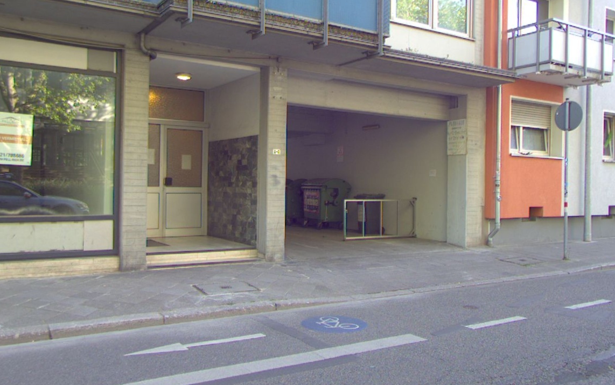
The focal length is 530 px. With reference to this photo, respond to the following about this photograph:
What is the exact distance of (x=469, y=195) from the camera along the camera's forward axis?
1256 centimetres

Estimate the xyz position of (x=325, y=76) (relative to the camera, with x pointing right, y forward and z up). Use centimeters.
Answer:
(35, 1078, 226)

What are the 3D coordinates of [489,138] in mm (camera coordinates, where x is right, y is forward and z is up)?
(4190, 12636, 1196)

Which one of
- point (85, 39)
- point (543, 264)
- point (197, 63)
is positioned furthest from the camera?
point (543, 264)

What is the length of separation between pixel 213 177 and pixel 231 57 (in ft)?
9.65

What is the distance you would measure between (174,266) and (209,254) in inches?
35.9

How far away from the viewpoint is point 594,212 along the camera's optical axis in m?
15.6

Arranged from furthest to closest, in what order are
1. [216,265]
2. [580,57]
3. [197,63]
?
[580,57], [197,63], [216,265]

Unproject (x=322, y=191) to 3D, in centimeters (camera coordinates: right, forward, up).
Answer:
(41, 1530, 3)

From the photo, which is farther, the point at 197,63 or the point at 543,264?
the point at 543,264

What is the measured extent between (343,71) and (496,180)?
4916 millimetres

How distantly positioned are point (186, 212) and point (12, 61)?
4.89 m

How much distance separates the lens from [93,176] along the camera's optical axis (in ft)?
28.9

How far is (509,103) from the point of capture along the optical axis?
13.5 m

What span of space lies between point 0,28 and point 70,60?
0.98 meters

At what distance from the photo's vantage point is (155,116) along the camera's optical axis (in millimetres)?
10691

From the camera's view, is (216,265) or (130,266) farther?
(216,265)

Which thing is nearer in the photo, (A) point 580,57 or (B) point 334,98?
(B) point 334,98

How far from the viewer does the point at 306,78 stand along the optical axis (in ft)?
34.5

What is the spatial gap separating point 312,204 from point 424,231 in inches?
141

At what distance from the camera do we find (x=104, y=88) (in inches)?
330

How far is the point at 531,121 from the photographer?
1404cm

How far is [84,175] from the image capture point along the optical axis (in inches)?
372
